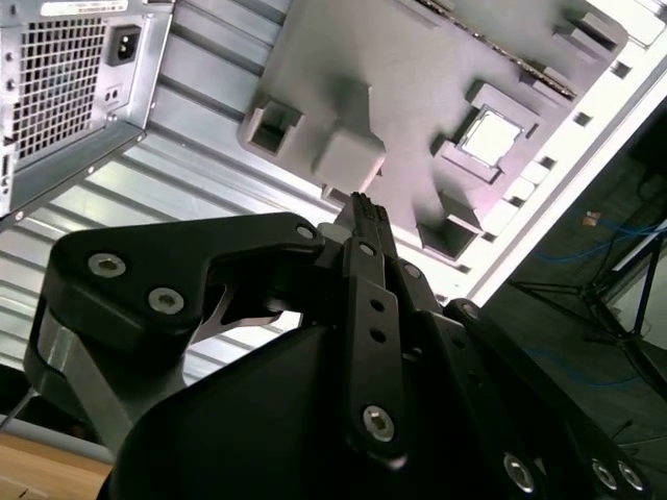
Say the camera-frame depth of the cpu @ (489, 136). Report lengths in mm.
About 310 mm.
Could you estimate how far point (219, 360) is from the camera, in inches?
About 19 in.
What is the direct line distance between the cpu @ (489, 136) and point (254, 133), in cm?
About 17 cm.
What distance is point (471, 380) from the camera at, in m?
About 0.08 m.
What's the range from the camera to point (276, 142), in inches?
About 12 in.
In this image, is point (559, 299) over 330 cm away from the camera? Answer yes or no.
No.
